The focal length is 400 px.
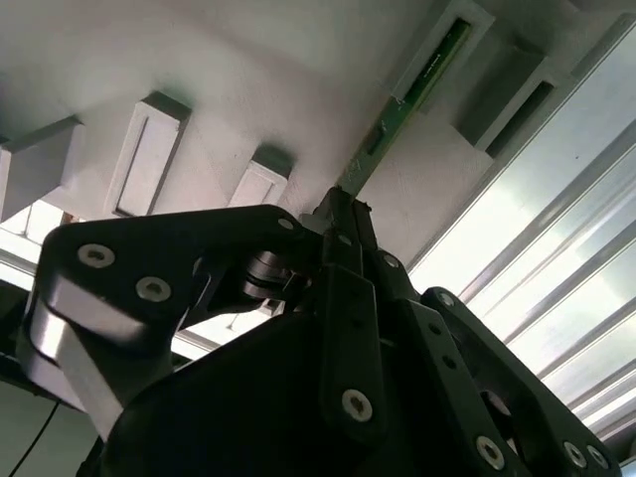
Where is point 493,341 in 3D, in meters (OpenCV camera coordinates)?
(0.051, 0.030, 0.112)

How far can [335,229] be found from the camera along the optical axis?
0.429ft

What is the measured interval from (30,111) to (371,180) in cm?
14.7

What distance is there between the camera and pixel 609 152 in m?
0.17

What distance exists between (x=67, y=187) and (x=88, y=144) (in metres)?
0.03

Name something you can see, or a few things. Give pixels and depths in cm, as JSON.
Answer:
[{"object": "grey holder plate", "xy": [249, 79], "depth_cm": 15.2}]

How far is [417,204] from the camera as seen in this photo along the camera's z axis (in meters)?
0.18

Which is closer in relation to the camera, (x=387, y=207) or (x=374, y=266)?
(x=374, y=266)

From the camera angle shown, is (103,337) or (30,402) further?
(30,402)

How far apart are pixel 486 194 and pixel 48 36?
7.51 inches

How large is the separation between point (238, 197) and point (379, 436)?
4.90 inches

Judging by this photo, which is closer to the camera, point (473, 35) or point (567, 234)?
point (473, 35)

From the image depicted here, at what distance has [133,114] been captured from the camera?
0.15 meters

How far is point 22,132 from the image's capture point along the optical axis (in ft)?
0.55

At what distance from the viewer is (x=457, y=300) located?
0.418ft

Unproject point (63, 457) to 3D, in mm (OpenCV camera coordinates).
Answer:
(-690, 605, 1060)

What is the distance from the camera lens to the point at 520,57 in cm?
14.1

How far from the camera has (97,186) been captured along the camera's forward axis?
17.9 centimetres
